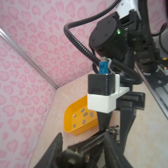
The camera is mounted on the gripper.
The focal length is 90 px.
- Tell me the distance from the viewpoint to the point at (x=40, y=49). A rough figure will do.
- 31 in
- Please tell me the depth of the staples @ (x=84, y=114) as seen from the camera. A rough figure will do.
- 21 in
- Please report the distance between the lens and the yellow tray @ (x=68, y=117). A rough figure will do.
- 22 in
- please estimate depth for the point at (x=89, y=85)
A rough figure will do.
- 5 in
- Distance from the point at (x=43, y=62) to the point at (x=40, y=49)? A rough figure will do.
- 5 in
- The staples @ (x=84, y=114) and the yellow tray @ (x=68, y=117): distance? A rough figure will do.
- 4 in
